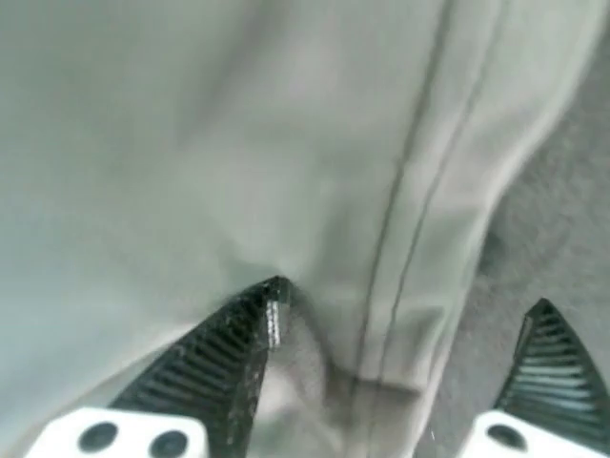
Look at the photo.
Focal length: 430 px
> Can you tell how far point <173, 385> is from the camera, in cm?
8.9
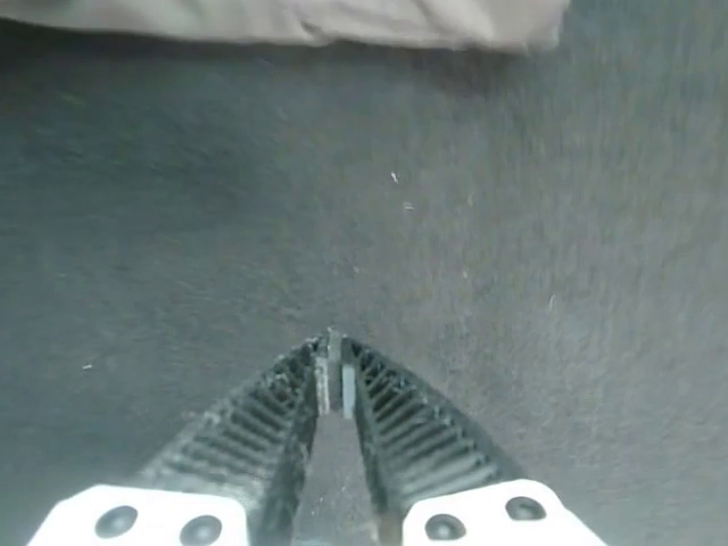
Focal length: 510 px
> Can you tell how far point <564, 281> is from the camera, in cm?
18.4
